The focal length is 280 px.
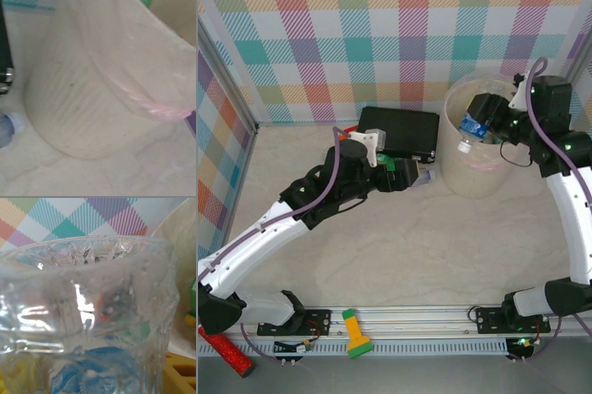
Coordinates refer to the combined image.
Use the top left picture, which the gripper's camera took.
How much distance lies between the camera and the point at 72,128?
0.42 meters

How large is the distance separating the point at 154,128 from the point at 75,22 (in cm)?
37.6

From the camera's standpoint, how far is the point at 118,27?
0.898ft

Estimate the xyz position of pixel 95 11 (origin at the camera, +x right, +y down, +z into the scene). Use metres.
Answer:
(-0.002, -0.085, 0.286)

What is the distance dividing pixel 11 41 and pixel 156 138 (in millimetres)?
358

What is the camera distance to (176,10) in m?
0.49

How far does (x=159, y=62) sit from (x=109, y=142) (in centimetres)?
19.2

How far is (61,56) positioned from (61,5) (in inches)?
2.38

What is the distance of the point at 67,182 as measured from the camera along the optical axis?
0.45 m

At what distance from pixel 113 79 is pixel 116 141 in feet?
0.49

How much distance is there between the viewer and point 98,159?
50.5 cm

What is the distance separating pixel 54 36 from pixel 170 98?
170mm

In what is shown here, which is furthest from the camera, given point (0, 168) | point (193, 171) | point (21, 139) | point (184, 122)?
point (184, 122)

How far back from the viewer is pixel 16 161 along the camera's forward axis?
1.418 ft

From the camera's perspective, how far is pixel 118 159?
1.732ft

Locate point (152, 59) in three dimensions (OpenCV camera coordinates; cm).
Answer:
(5.4, -3.7, 27.6)

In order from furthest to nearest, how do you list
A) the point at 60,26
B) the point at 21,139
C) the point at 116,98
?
the point at 21,139 → the point at 60,26 → the point at 116,98

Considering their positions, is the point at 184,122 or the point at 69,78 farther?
the point at 184,122

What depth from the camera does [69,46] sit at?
0.34 metres

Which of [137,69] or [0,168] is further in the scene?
[0,168]

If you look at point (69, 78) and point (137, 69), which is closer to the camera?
point (137, 69)

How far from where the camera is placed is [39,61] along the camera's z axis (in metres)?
0.42

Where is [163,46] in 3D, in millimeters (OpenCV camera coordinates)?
(61, -48, 263)
